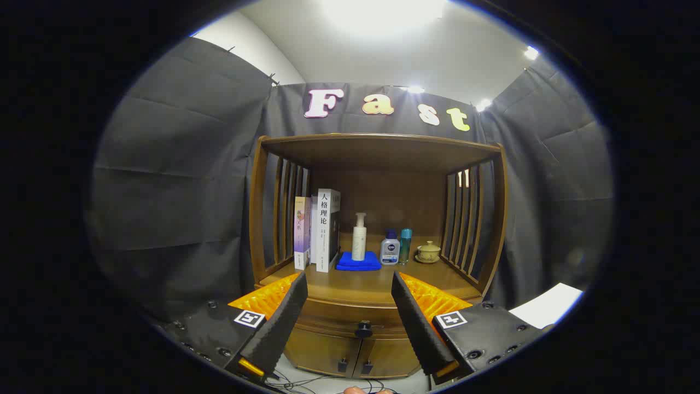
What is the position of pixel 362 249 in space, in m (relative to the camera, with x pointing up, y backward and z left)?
(-0.170, -0.566, -0.025)

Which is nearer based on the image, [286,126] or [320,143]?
[320,143]

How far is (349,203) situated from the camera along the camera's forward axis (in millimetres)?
677

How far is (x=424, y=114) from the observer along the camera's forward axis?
4.387 ft

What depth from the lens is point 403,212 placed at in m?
0.654

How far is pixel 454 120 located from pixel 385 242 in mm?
1521

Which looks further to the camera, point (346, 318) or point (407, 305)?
point (346, 318)

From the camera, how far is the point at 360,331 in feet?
0.924

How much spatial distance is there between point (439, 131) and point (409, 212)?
1.136 meters

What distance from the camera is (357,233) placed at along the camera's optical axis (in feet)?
1.871

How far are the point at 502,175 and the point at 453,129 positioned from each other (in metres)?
1.367

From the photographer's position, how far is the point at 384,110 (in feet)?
4.469

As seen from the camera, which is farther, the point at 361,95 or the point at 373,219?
the point at 361,95

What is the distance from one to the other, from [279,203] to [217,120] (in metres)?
0.825

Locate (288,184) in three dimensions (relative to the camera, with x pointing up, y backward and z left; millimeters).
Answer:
(66, -506, 197)

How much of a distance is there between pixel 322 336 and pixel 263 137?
562 mm

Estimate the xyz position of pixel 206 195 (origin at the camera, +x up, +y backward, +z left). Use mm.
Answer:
(49, -670, 738)

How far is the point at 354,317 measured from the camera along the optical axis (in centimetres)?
30.8

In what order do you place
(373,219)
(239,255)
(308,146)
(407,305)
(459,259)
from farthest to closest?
(239,255), (373,219), (459,259), (308,146), (407,305)

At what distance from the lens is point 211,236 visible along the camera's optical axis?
0.667m

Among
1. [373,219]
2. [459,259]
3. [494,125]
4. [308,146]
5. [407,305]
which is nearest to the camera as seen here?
[407,305]

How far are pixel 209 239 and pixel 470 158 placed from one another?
1.098 metres

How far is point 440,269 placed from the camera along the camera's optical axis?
1.616 feet
